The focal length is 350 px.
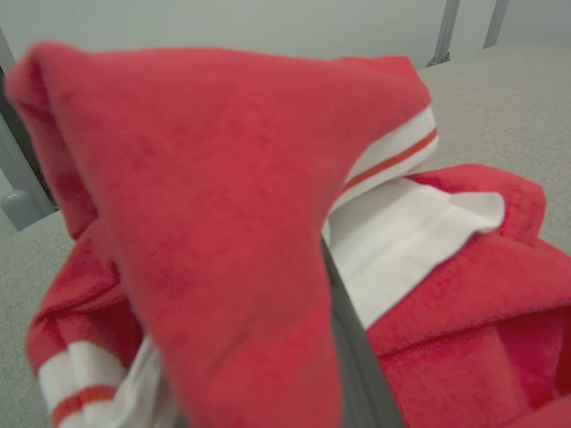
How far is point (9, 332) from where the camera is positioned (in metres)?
0.195

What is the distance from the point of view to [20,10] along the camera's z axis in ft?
1.337

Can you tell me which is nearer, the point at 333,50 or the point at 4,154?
the point at 4,154

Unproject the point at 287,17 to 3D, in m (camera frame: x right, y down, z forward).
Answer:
(0.003, -0.369, 0.644)

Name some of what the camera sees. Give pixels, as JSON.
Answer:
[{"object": "striped garment", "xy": [408, 241]}]

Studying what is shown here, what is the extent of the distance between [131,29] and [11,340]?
1.507 ft

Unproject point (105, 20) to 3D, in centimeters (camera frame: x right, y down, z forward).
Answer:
(-24.7, -26.5, 46.9)

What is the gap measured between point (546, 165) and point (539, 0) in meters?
0.825

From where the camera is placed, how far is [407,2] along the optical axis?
830 millimetres

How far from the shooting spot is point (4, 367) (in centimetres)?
18.0

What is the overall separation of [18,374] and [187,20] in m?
0.529

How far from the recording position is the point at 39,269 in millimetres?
230

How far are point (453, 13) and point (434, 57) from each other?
124 millimetres

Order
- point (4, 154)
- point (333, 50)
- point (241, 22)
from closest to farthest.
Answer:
point (4, 154) → point (241, 22) → point (333, 50)

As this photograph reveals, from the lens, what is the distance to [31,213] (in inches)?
20.67

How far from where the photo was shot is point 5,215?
508 millimetres

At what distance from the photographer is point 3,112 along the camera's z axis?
45.0 cm

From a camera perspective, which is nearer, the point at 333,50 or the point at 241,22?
the point at 241,22
